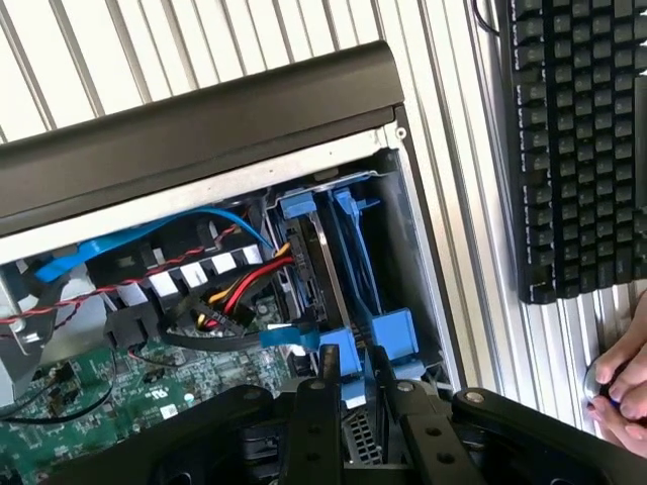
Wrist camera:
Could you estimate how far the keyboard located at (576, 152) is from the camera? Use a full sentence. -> The estimated depth of the keyboard located at (576, 152) from the camera is 34.4 centimeters.
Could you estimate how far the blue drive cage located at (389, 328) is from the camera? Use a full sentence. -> The estimated depth of the blue drive cage located at (389, 328) from the camera is 21.7 centimeters.
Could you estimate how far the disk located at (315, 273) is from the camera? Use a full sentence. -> The estimated depth of the disk located at (315, 273) from the camera is 21.1 centimeters.
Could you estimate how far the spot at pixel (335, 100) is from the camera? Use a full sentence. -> The estimated depth of the spot at pixel (335, 100) from the camera is 17.6 centimeters.
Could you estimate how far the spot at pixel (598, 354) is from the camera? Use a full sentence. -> The estimated depth of the spot at pixel (598, 354) from the camera is 42.6 centimeters.
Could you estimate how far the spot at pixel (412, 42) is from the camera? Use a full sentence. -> The estimated depth of the spot at pixel (412, 42) from the camera is 34.4 centimeters.
